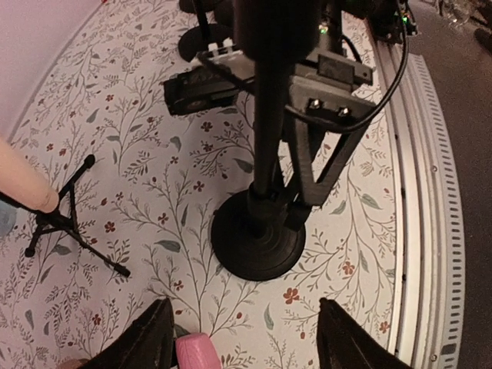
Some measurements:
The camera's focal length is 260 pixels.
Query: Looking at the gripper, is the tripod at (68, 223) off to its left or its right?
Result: Left, I think.
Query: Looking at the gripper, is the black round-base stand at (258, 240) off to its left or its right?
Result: Right, I think.
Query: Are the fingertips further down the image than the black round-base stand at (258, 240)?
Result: Yes.
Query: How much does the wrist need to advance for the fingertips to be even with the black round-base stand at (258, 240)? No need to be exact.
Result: 173 millimetres ahead.
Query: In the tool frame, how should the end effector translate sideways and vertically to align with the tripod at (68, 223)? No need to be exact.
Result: The gripper should go 235 millimetres left and 90 millimetres down.
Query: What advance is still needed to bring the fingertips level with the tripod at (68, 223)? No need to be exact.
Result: 178 millimetres more.
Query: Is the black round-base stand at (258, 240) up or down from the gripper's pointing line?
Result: You'd move down.
